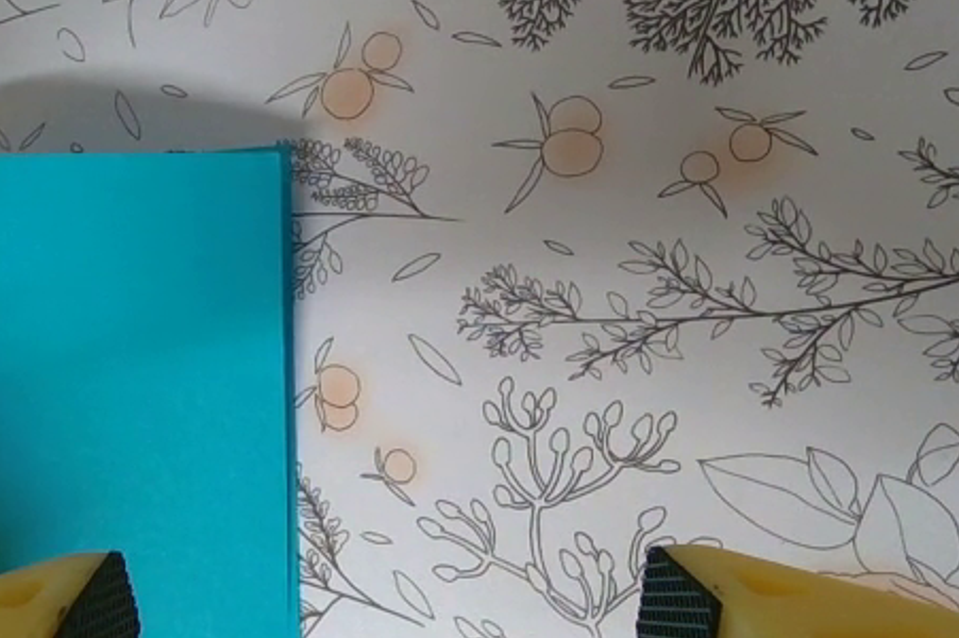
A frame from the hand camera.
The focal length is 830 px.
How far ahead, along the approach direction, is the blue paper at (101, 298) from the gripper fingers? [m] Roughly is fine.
0.08 m
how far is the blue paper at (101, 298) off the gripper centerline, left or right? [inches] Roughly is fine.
2 in to the left
